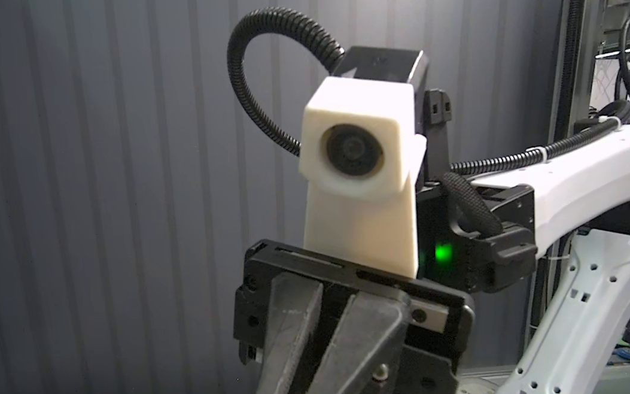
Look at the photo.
### Which is further into the scene, point (252, 313) or point (514, 126)?
Point (514, 126).

### how far is point (105, 83) from point (252, 313) in real life
Give it in cm.
About 50.6 cm.

### Need depth of point (105, 83) from the camera. Give it in cm.
About 56.2 cm.

### distance camera point (374, 323)
Give it in cm.
About 14.6 cm.

### Of point (374, 166) and point (335, 306), which is a longer way from the camera?
Point (335, 306).

### How far is point (404, 171) from where the picture was taken, in cm?
About 13.6 cm.

